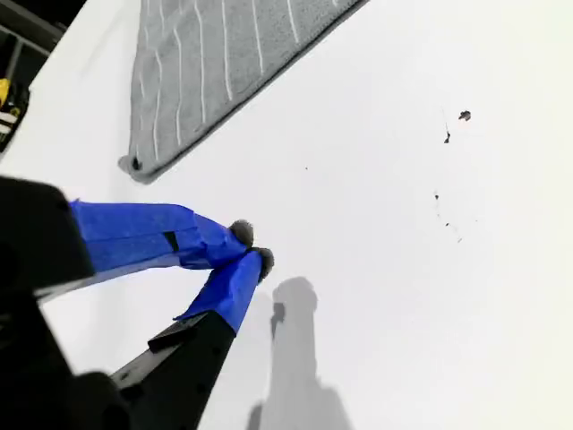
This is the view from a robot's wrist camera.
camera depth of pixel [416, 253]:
129mm.
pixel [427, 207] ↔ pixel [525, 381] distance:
55mm.
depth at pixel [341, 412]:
129mm.
